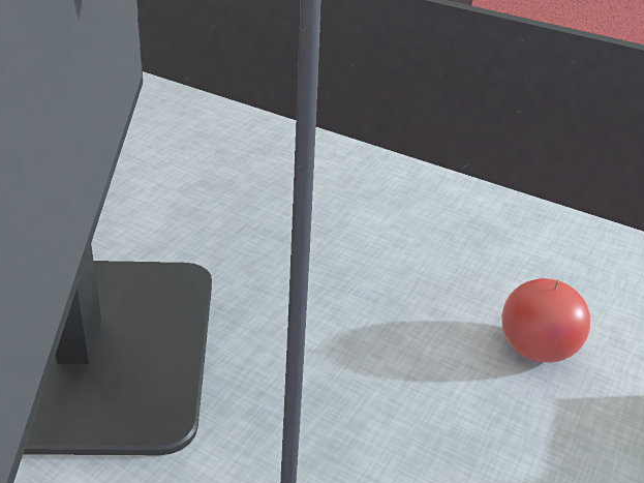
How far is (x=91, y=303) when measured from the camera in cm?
61.0

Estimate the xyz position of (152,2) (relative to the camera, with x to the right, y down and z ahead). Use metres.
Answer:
(-0.287, -0.404, 1.292)

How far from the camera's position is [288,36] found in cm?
118.9

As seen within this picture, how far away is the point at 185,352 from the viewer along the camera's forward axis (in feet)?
2.049

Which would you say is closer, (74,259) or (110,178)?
(74,259)

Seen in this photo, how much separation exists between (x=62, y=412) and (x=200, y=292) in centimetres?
16.9

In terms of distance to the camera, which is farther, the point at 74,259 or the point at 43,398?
the point at 43,398

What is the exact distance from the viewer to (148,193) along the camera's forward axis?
2.727ft

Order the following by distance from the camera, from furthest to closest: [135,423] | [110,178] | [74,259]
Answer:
1. [110,178]
2. [135,423]
3. [74,259]

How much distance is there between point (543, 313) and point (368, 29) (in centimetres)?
62.4

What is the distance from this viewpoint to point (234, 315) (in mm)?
679

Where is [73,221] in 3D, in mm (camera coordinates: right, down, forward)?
(-165, -13, 505)

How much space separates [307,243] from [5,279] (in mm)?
155

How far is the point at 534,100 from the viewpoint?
41.09 inches

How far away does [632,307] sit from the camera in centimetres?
72.7

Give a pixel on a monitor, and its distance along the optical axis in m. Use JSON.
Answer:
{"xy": [11, 237], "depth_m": 0.378}

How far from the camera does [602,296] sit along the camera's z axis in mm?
738

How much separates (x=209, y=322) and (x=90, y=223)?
15.9cm
